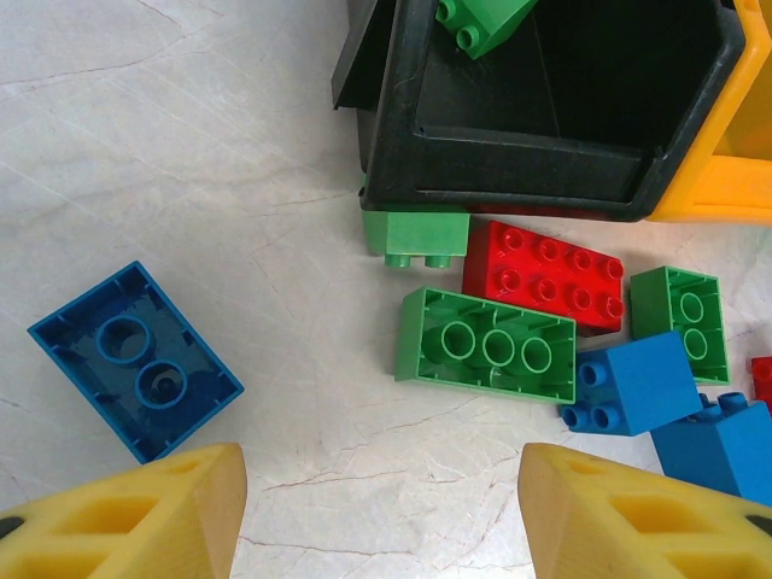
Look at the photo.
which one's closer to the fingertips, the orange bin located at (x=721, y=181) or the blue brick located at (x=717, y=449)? the blue brick
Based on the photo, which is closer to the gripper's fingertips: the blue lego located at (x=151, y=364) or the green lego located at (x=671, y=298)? the blue lego
